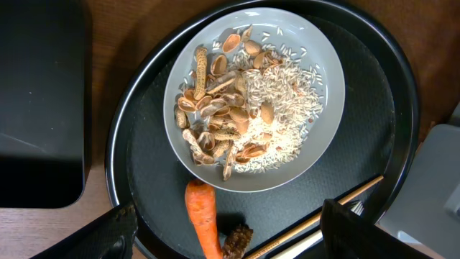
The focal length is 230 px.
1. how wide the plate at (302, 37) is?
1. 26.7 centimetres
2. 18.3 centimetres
2
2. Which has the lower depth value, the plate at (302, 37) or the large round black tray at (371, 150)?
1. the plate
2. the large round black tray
1
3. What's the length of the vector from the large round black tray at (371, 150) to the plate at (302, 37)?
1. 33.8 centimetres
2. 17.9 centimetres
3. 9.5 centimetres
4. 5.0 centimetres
2
